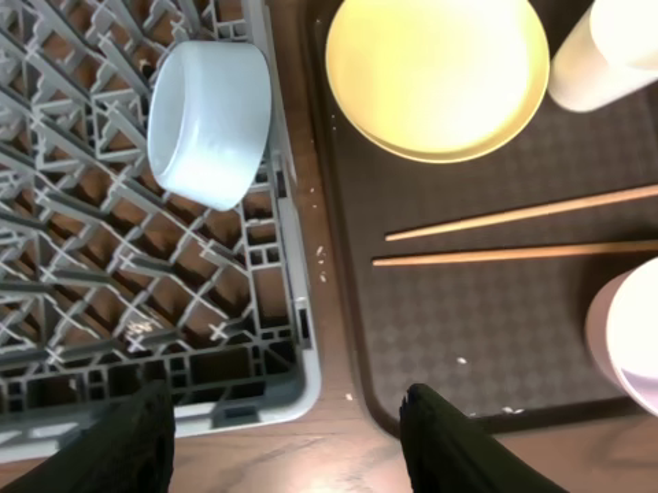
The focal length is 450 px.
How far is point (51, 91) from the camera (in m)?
0.386
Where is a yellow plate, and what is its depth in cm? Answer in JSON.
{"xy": [439, 62], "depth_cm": 38.6}
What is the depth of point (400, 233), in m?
0.371
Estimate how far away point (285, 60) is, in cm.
39.5
